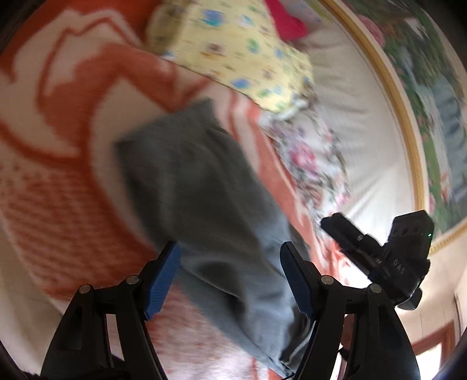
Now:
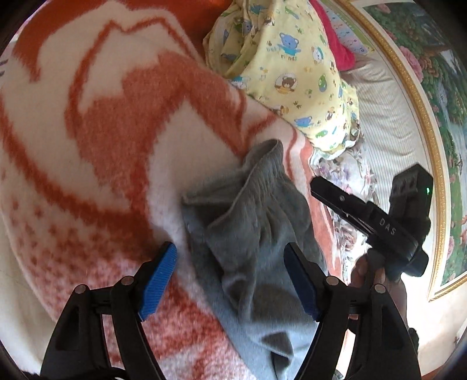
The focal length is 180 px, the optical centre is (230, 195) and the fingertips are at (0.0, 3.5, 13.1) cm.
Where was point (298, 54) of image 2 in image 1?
[223, 24]
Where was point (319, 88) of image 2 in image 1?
[249, 50]
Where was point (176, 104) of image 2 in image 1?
[113, 80]
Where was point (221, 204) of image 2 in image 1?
[150, 144]
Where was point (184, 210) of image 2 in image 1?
[118, 153]
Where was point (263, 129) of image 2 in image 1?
[197, 92]
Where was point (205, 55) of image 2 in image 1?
[146, 40]
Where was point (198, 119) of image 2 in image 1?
[133, 88]
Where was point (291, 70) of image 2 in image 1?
[216, 38]
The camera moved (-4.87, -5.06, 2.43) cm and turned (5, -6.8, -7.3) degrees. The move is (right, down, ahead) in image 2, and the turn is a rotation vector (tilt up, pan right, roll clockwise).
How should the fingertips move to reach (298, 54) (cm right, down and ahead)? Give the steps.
Match in image 1: (223, 24)
Lens distortion: too large to triangulate
Depth by eye ~ 17.0 cm
Right of the camera ~ 9.0 cm
Down from the camera ~ -18.5 cm
Offset = (right, down, depth) - fingertips = (9.0, -18.5, 17.0) - (0.0, 3.5, 13.1) = (9.0, -22.0, 3.9) cm
Between the fingers? no
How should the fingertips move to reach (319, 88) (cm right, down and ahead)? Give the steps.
Match in image 1: (249, 50)
Lens distortion: too large to triangulate
Depth by eye ~ 21.9 cm
Right of the camera ~ 13.9 cm
Down from the camera ~ -16.6 cm
Offset = (right, down, depth) - fingertips = (13.9, -16.6, 21.9) - (0.0, 3.5, 13.1) = (13.9, -20.1, 8.8) cm
Between the fingers? no
